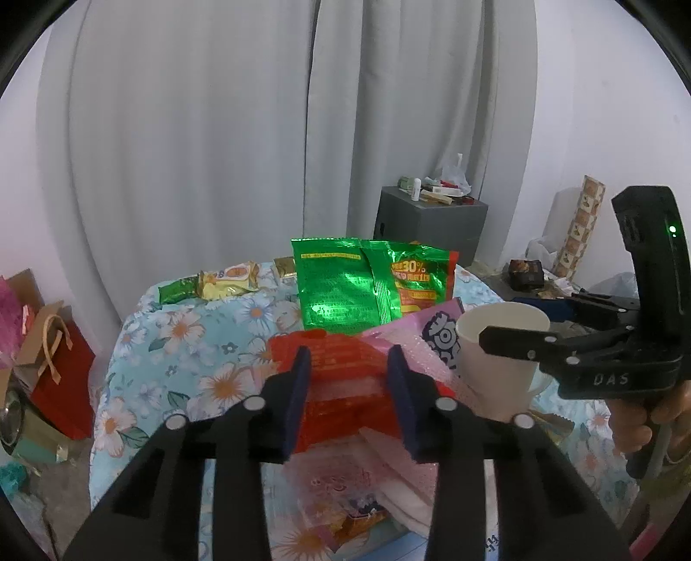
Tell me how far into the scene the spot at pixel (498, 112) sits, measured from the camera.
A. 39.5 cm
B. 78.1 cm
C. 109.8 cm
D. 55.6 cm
C.
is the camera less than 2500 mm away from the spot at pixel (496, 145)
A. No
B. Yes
B.
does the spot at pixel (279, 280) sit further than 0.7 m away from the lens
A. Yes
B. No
B.
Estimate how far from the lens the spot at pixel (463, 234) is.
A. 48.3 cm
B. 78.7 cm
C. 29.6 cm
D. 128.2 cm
D.
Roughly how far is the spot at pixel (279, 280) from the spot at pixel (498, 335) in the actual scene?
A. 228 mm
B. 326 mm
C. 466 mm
B.
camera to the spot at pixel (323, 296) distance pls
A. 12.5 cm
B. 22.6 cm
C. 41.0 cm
B.
